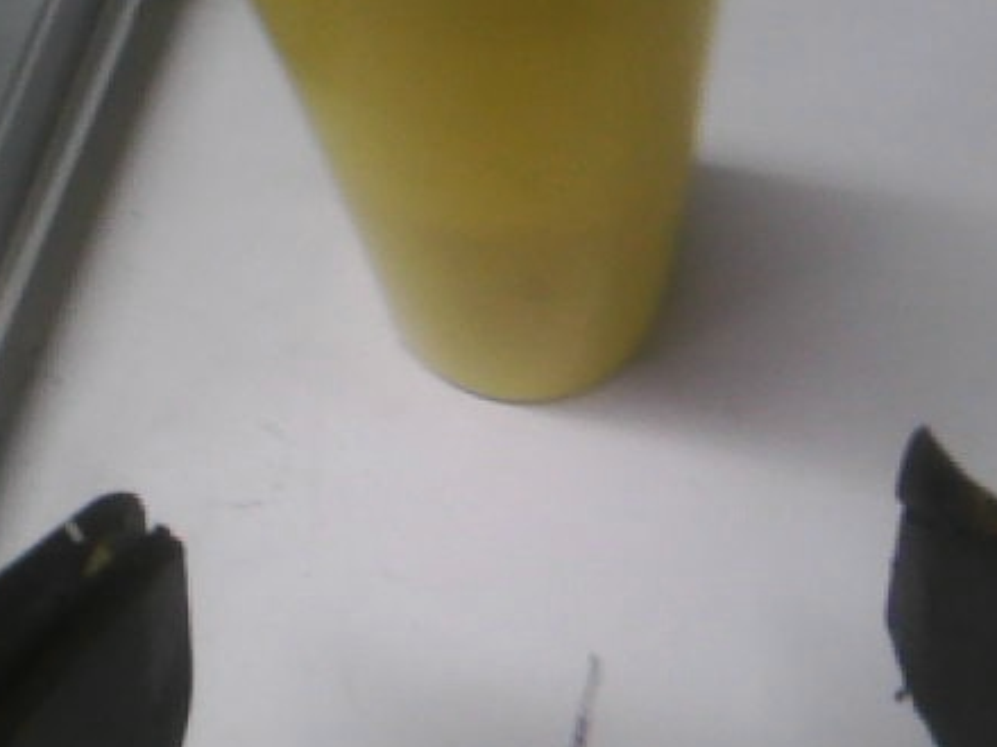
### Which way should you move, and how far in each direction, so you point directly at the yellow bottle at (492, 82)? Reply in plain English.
0.2 inches to the left and 1.9 inches up, then it's aligned.

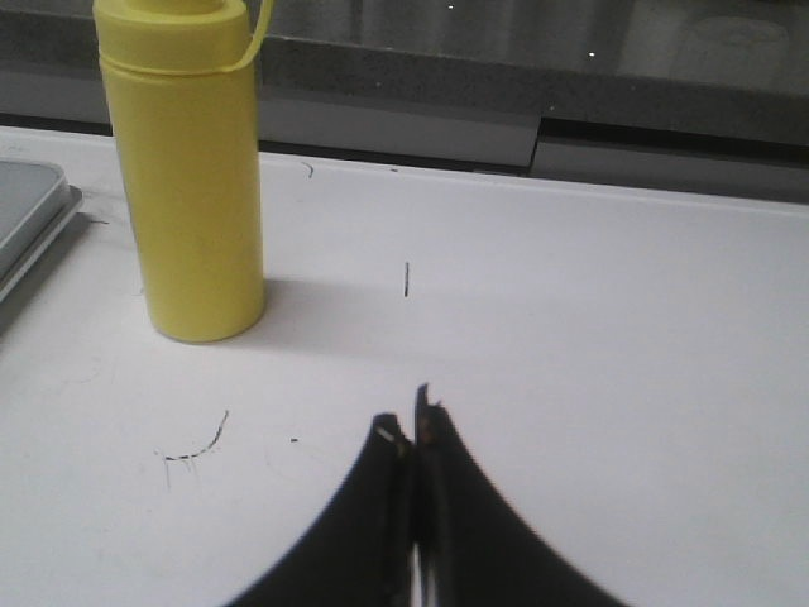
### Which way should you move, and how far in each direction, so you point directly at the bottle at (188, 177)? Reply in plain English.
3.8 inches to the left and 0.8 inches up, then it's aligned.

